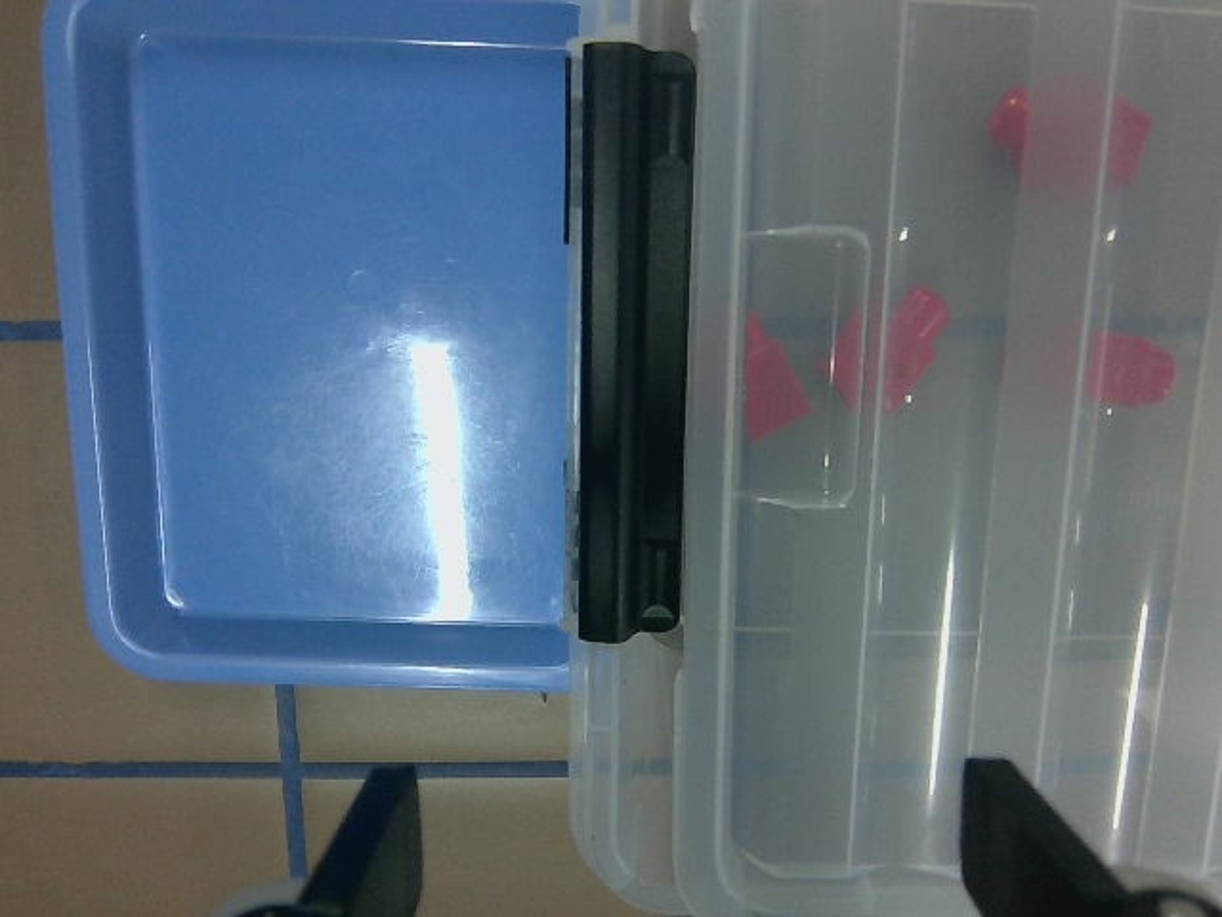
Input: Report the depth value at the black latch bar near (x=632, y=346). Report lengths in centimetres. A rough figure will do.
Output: 27cm
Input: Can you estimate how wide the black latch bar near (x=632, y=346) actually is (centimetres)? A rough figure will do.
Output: 3cm
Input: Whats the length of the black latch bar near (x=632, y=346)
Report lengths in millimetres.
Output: 180mm
